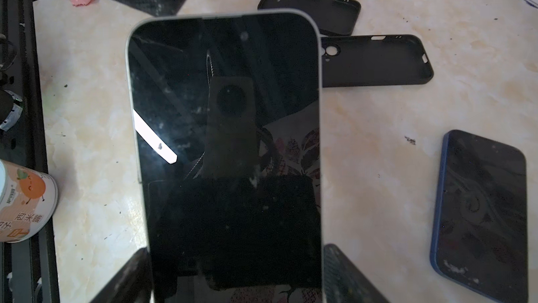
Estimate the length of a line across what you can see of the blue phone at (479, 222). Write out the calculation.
True span ~ 14.5 cm
Endpoints: (479, 136), (479, 293)
Apparent span = 293 - 136 = 157 px
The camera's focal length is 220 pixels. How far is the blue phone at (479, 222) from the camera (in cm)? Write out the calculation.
Distance from the camera = focal length * true span / apparent span = 220 * 14.5 / 157 = 20.3 cm
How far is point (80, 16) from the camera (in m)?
0.400
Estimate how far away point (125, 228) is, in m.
0.245
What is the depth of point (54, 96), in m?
0.330
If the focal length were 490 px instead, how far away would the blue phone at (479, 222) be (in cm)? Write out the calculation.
Distance from the camera = focal length * true span / apparent span = 490 * 14.5 / 157 = 45.3 cm
